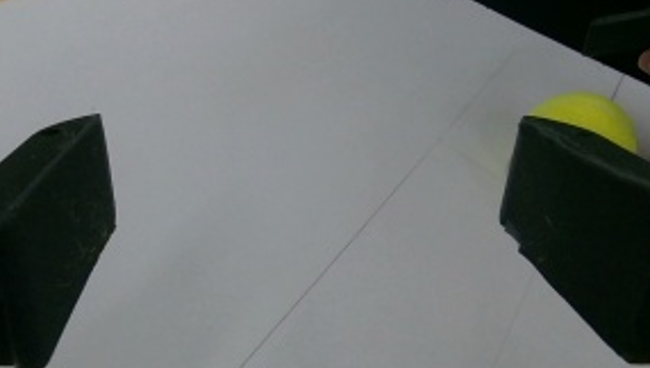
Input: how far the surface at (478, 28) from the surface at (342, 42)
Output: Best guess: 16.8 centimeters.
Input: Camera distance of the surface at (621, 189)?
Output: 7.7 centimeters or so.
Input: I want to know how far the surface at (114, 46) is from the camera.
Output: Roughly 33.0 centimeters.
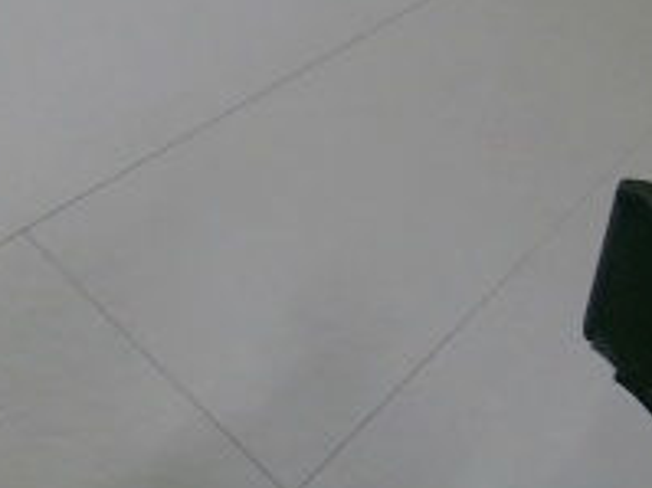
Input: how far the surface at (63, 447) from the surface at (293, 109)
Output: Best guess: 12.4 centimeters.
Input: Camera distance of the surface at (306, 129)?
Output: 21.5 centimeters or so.
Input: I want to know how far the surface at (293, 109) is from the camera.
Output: Roughly 22.0 centimeters.
